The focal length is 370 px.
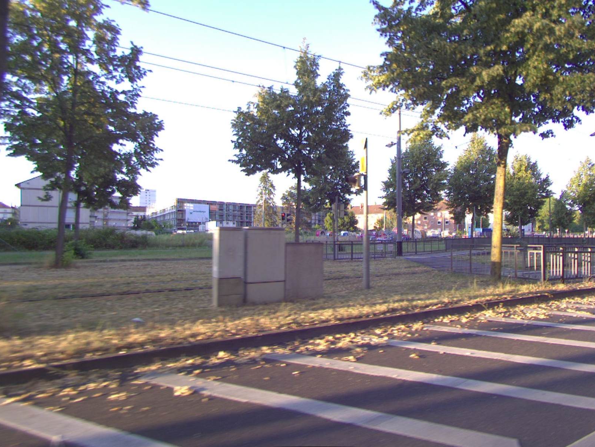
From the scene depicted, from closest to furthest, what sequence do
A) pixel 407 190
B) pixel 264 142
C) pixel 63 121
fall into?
pixel 63 121 → pixel 264 142 → pixel 407 190

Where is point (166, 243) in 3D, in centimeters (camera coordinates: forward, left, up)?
(3801, 1329, -190)

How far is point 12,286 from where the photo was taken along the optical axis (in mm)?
8779

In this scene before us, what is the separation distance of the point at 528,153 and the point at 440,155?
63.3 feet

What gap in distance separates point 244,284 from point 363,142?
449cm

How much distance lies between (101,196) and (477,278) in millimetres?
24296

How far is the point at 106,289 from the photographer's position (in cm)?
817

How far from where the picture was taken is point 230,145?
1769cm

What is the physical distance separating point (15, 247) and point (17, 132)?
2139cm

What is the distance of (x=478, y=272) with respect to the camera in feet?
34.2

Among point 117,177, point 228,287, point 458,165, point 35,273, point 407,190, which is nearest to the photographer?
point 228,287

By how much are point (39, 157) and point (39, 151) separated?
0.95ft

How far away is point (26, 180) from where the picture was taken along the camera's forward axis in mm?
64794

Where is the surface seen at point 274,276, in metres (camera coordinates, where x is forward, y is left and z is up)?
(6.94, 0.42, -0.96)

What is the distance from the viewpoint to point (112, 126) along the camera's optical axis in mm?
14263

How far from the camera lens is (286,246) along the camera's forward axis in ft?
23.1

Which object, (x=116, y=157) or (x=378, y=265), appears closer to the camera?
(x=378, y=265)

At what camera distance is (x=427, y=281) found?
8777 mm

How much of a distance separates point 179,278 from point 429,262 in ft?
32.3

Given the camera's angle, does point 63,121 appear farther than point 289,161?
No

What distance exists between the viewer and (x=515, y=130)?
611 cm

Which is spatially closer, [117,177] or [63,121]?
[63,121]

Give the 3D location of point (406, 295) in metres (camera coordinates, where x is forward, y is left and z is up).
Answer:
(6.77, -2.05, -1.30)
